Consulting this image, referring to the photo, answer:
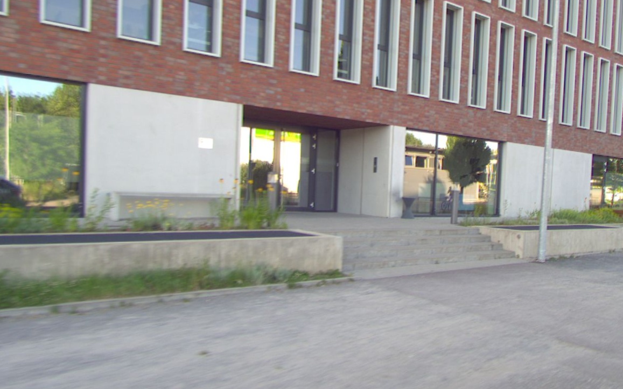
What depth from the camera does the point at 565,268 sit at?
10.2m

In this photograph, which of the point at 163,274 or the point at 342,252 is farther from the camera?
the point at 342,252

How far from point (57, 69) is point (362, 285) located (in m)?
7.11

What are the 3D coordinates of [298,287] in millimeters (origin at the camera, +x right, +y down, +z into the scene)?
(-176, 1277, 7636)

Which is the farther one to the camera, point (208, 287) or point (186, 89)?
point (186, 89)

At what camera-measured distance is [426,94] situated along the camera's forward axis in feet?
52.1

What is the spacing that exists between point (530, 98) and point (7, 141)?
16.3 metres

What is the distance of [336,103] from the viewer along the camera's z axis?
14138 mm

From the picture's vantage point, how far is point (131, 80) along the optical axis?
1126cm

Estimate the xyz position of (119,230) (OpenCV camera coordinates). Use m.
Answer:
(-3.07, 0.55, 8.83)

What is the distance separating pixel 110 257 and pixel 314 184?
1185 centimetres

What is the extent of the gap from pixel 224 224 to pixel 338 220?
3.67 metres

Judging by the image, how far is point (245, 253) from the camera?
7890 mm

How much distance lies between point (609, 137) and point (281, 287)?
1999cm

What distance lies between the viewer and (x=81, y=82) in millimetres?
10912

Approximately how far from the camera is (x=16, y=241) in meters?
6.72

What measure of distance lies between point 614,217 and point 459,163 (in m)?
6.11

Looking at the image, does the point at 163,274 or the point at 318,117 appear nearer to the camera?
the point at 163,274

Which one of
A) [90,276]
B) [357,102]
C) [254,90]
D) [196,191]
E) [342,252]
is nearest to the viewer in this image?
[90,276]

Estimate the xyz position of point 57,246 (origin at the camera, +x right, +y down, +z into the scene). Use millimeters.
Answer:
(-3003, 600, 6546)

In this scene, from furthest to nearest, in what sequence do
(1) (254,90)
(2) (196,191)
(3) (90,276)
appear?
(1) (254,90) → (2) (196,191) → (3) (90,276)

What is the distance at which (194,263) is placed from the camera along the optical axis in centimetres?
736

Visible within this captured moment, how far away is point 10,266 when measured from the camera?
6272 millimetres
